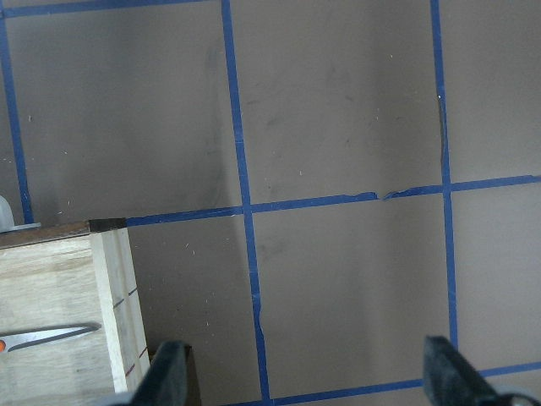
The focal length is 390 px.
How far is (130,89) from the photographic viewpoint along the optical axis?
1.413 feet

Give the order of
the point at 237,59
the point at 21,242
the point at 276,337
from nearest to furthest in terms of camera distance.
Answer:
the point at 21,242 < the point at 237,59 < the point at 276,337

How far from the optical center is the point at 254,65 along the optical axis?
0.437 meters

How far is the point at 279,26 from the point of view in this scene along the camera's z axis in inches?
17.09

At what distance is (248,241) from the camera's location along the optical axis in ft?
1.501

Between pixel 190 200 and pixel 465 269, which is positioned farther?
pixel 465 269

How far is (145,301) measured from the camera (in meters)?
0.456

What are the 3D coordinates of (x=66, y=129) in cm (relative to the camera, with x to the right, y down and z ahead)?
(-22.5, -8.2, 43.1)

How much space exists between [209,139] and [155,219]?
110mm

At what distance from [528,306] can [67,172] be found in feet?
1.891

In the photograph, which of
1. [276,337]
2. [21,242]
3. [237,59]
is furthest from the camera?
[276,337]

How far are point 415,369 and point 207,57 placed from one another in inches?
17.65

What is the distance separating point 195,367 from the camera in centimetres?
46.9

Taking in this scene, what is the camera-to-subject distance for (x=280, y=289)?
46.6 centimetres

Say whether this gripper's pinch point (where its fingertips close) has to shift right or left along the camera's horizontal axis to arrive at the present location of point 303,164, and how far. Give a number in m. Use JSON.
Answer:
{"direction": "right", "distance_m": 0.025}

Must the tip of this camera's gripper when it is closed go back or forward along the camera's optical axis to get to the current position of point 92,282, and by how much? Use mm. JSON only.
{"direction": "forward", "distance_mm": 177}

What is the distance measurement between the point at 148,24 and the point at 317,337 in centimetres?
40.6

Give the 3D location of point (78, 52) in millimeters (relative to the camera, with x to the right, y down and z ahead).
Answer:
(-209, -165, 423)

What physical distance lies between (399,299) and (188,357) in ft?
0.849

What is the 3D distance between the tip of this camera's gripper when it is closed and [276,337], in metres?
0.328

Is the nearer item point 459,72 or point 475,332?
point 459,72

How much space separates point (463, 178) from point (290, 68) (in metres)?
0.242

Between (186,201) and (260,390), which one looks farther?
(260,390)

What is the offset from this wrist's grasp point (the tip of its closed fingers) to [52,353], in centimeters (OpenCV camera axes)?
(-19.9, 7.0, 17.3)

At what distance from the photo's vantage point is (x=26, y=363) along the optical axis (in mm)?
333

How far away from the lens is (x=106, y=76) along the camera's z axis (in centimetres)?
42.8

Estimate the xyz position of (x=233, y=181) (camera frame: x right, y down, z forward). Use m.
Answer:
(-0.043, -0.026, 0.449)
